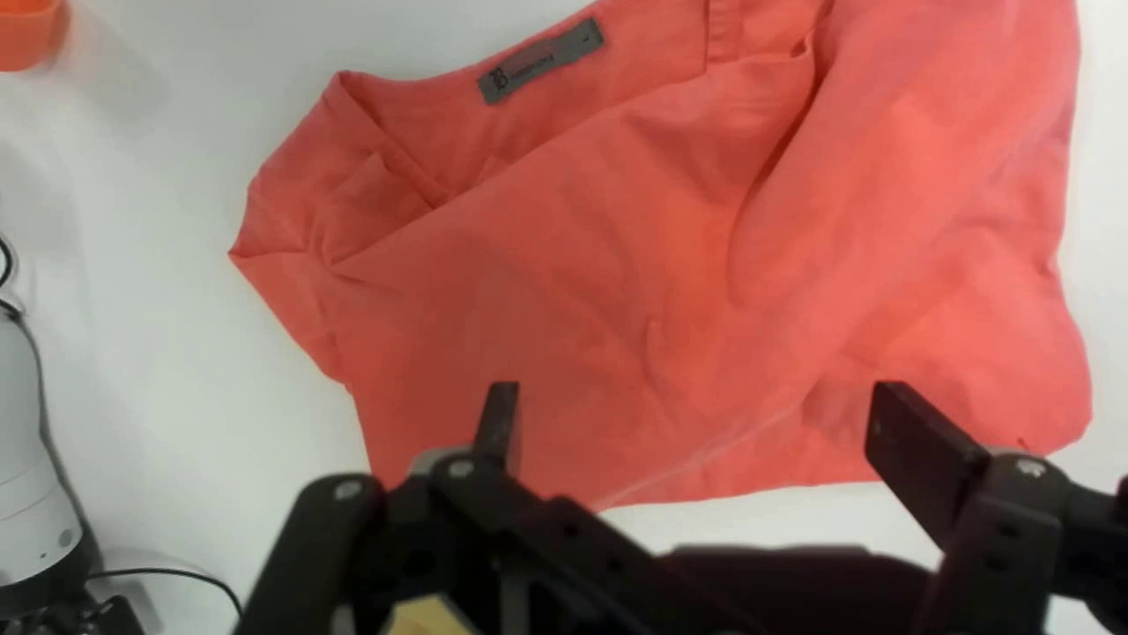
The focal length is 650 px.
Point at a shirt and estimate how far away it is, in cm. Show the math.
Pixel: (598, 292)
Edge pixels: (236, 266), (1060, 241)
Size in the image = √((1060 − 236)² + (266 − 241)²) = 824 px
Physical size ≈ 41.1 cm
Distance from the camera = focal length × physical size / size in the image = 650 × 41.1 / 824 = 32.4 cm
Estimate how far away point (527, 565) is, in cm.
9.0
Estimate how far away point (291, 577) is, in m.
0.089
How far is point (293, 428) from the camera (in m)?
0.434
